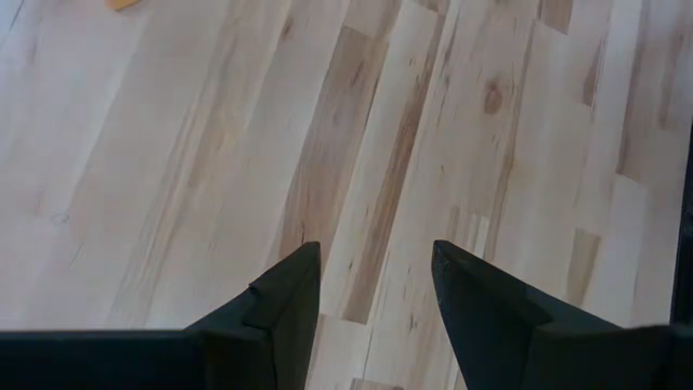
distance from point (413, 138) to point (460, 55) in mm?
94 millimetres.

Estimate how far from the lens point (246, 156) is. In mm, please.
260 millimetres.

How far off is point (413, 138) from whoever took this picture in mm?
297 millimetres.

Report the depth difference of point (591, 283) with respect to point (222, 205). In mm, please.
80 millimetres.

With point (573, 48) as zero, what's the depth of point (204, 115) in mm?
-100 millimetres.

